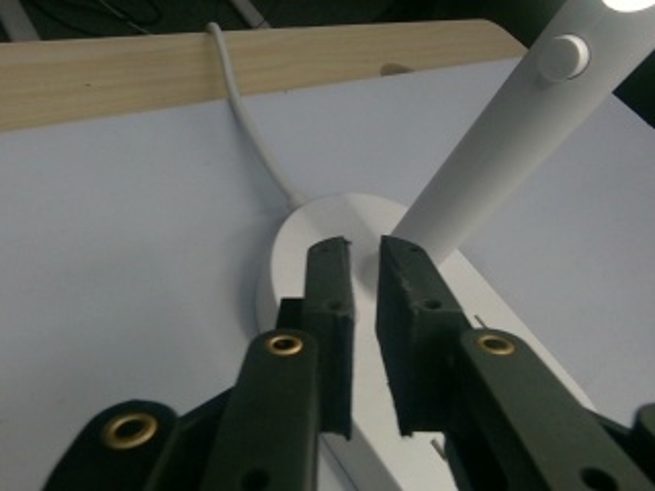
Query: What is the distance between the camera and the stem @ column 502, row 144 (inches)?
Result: roughly 4.7 inches
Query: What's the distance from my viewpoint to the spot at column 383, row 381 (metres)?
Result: roughly 0.163 metres
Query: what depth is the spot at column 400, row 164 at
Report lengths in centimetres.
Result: roughly 29.3 centimetres
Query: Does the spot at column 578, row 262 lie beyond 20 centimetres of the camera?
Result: yes
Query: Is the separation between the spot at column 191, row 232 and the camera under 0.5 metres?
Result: yes
